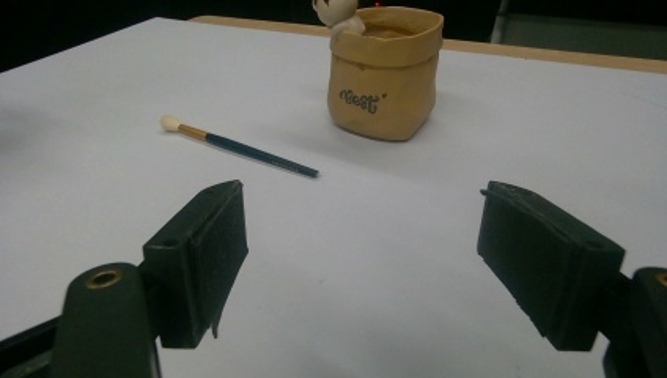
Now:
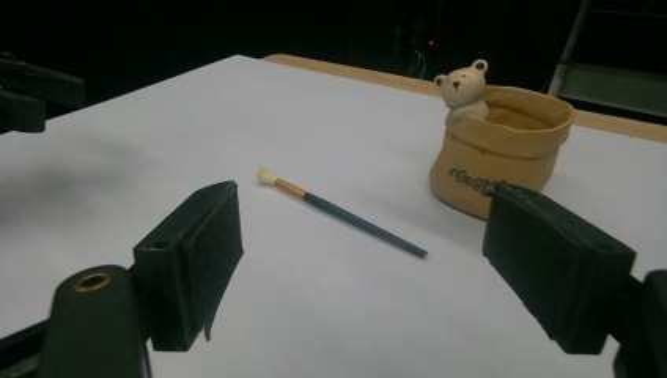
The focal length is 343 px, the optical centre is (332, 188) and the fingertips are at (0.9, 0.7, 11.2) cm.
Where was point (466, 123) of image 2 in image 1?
[343, 40]
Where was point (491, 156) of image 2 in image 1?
[370, 71]
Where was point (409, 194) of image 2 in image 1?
[311, 126]
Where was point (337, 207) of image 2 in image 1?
[236, 142]
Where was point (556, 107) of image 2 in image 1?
[432, 21]
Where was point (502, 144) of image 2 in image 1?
[376, 55]
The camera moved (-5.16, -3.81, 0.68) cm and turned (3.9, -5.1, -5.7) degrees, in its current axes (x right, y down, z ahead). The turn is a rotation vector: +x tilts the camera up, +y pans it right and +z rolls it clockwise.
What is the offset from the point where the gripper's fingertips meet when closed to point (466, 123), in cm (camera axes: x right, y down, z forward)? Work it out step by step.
Same point in image 1: (343, 40)
Lens distortion: small
Without the rotation = (343, 40) rotated by (-3.9, 5.1, 5.7) degrees = (386, 69)
Parallax in x = 386 − 466 = -80 px
Pixels from centre = 386 − 332 = 54 px
Depth = (focal length × move right − pixels from centre × move ahead) / parallax = (343 × (-5.16) − 54 × 0.68) / (-80) = (-1769.88 − 36.72) / (-80) = -1806.6 / (-80) = 22.6 cm
Right of the camera = (x − centre x) × depth / focal length = (466 − 332) × 22.6 / 343 = 8.8 cm
Down from the camera = (y − centre y) × depth / focal length = (123 − 188) × 22.6 / 343 = -4.3 cm
From the fingertips = (right, down, depth) − fingertips = (8.8, -4.3, 22.6) − (0.9, 0.7, 11.2) = (7.9, -5.0, 11.4) cm
Between the fingers? no
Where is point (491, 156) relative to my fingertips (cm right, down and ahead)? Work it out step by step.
Same point in image 1: (370, 71)
Lens distortion: small
Without the rotation = (370, 71) rotated by (-3.9, 5.1, 5.7) degrees = (410, 101)
Parallax in x = 410 − 491 = -81 px
Pixels from centre = 410 − 332 = 78 px
Depth = (focal length × move right − pixels from centre × move ahead) / parallax = (343 × (-5.16) − 78 × 0.68) / (-81) = (-1769.88 − 53.04) / (-81) = -1822.92 / (-81) = 22.5 cm
Right of the camera = (x − centre x) × depth / focal length = (491 − 332) × 22.5 / 343 = 10.4 cm
Down from the camera = (y − centre y) × depth / focal length = (156 − 188) × 22.5 / 343 = -2.1 cm
From the fingertips = (right, down, depth) − fingertips = (10.4, -2.1, 22.5) − (0.9, 0.7, 11.2) = (9.5, -2.8, 11.3) cm
Between the fingers? no
